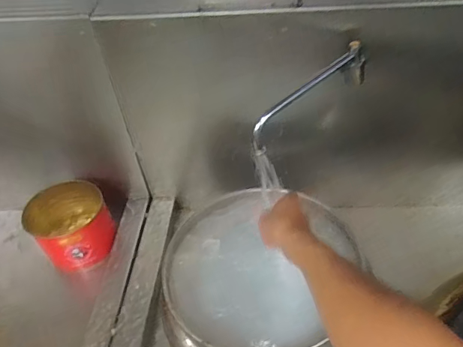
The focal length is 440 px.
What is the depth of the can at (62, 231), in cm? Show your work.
Opposite edges: (52, 185), (89, 268)
True size ≈ 18.7 cm
Apparent size = √((89 − 52)² + (268 − 185)²) = 91 px
Depth = focal length × true size / apparent size = 440 × 18.7 / 91 = 90.4 cm
